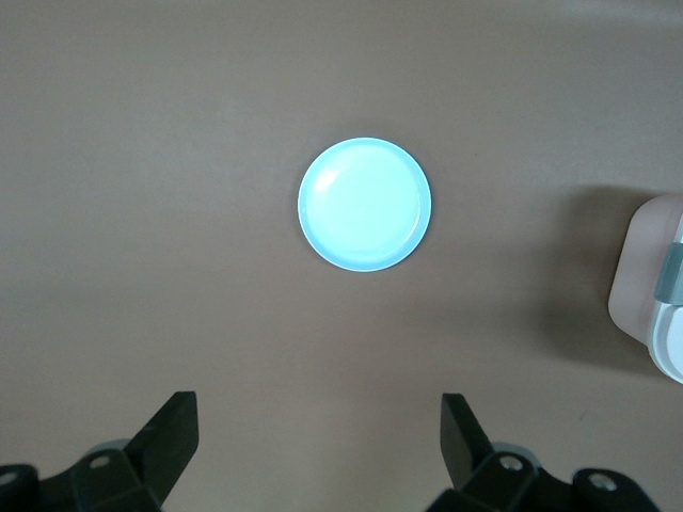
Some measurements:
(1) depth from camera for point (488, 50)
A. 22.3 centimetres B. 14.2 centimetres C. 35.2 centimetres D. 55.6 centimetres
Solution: D.
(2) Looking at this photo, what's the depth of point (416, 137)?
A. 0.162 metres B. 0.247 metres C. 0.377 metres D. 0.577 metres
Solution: D.
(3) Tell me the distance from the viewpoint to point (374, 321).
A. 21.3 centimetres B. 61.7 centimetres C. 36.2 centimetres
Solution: B.
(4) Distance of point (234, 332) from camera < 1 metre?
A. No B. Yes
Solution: B.
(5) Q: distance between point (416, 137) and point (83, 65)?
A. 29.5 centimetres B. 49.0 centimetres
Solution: B.
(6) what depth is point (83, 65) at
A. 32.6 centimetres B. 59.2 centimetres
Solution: B.
